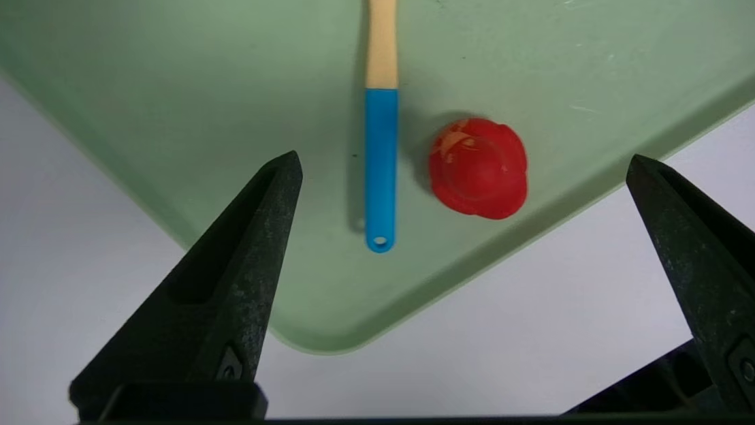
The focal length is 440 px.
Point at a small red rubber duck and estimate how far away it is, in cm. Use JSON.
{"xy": [476, 151], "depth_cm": 17.9}
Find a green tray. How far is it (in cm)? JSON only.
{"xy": [604, 39], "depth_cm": 20.9}
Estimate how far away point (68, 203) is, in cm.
20.2
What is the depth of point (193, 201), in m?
0.208
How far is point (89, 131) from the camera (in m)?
0.191
